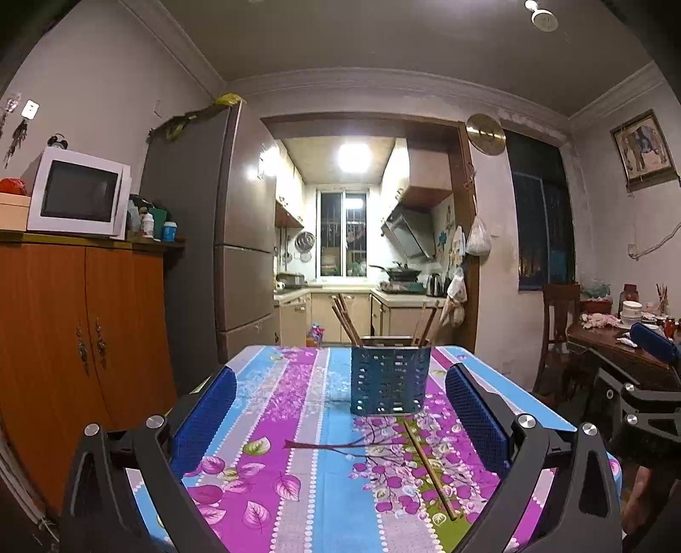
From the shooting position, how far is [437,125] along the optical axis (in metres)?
1.516

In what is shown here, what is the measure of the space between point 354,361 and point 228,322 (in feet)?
2.361

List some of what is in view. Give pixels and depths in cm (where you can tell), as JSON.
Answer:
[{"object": "microwave", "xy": [79, 194]}, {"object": "wooden cabinet", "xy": [81, 340]}, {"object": "wok", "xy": [400, 271], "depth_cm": 248.4}, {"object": "refrigerator", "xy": [213, 238], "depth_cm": 95.8}]

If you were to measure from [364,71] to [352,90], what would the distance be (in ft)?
0.688

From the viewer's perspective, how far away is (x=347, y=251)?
3901 millimetres

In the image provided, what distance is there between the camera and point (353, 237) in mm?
3888

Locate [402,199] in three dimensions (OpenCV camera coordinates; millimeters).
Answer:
(564, -806, 2208)

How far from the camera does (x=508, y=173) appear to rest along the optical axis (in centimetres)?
151.4

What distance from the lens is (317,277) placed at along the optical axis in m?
3.829

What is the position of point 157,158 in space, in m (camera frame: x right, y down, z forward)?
(-0.953, -0.690, 0.998)

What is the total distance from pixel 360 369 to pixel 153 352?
0.844 meters

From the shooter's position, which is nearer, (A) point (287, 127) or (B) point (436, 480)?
(B) point (436, 480)

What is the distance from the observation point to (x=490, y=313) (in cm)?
156.9

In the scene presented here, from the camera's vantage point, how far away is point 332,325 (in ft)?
11.130

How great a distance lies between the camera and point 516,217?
1.532m

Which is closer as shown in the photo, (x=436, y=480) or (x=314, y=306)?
(x=436, y=480)

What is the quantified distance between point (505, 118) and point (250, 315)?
2.358 meters

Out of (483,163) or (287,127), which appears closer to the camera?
(483,163)
